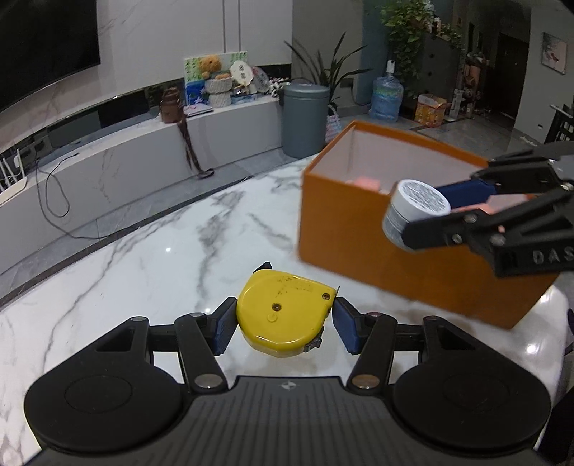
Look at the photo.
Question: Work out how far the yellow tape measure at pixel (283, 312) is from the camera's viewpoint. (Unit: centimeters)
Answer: About 14 centimeters.

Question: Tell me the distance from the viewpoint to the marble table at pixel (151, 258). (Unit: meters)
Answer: About 0.32 meters.

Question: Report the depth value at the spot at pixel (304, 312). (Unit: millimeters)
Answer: About 139 millimeters.

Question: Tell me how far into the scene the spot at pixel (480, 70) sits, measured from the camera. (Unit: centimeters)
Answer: About 313 centimeters.

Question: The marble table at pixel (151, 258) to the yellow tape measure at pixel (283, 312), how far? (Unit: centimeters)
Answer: About 26 centimeters.

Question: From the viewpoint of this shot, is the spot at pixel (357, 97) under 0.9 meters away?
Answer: No.

